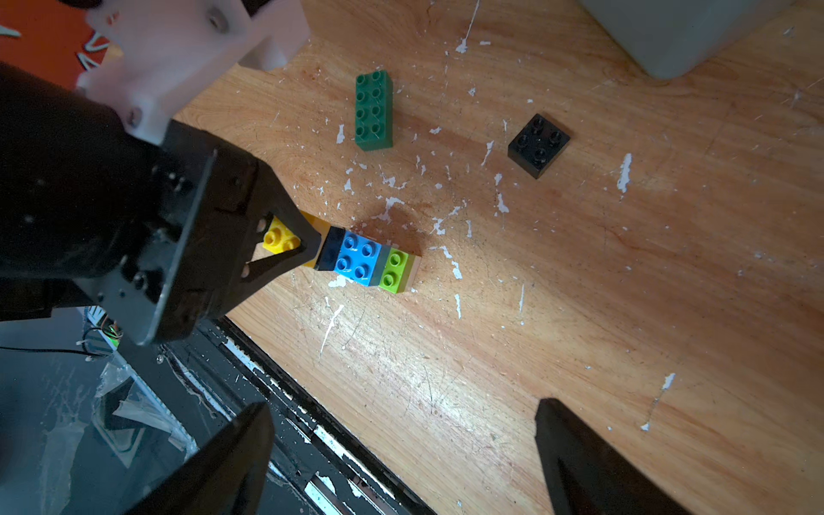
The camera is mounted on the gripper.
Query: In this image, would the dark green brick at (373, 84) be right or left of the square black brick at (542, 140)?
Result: left
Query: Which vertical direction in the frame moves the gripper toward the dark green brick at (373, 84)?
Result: up
